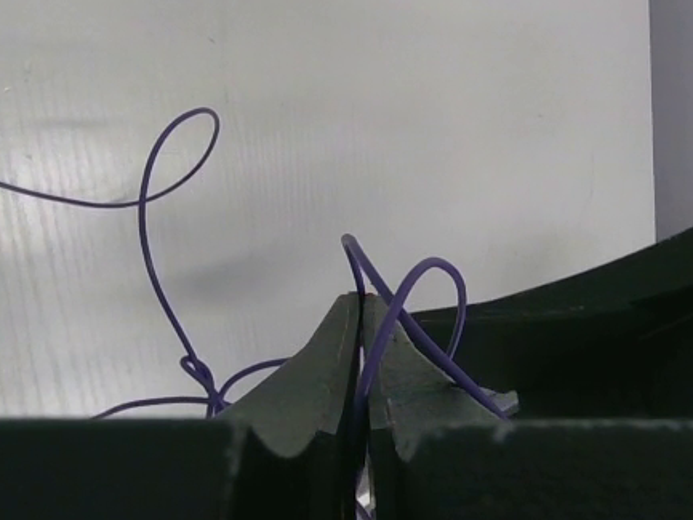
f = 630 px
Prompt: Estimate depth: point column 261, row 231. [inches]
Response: 12.9 in

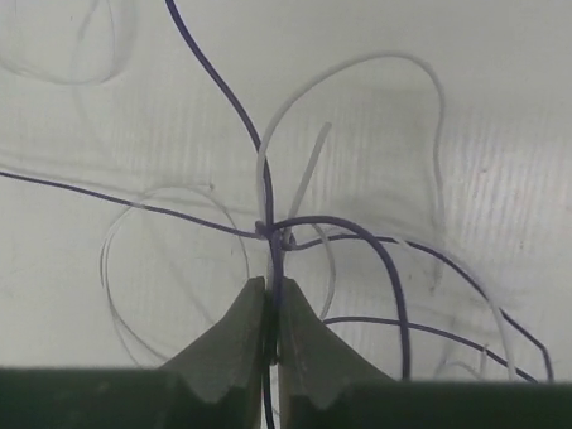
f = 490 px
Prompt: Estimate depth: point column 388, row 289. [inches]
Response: 9.1 in

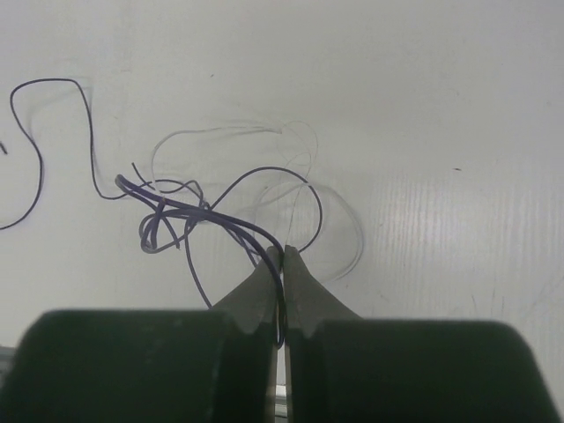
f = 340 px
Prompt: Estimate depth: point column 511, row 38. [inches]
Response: 10.8 in

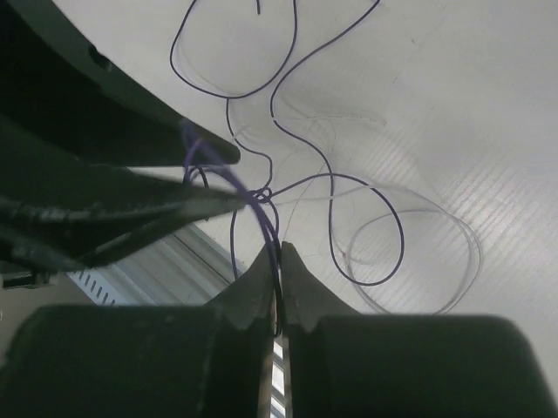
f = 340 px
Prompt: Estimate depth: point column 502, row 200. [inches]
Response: 9.3 in

